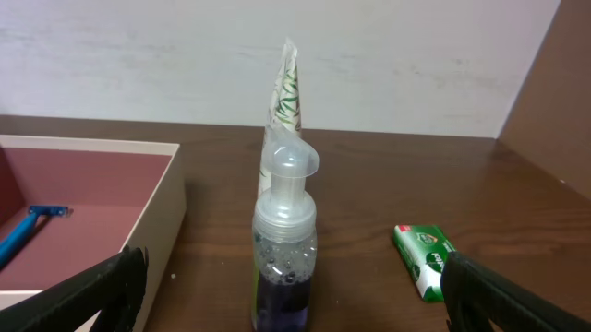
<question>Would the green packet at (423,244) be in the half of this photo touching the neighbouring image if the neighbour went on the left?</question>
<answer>no</answer>
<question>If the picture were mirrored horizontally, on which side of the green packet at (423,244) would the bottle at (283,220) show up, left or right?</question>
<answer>right</answer>
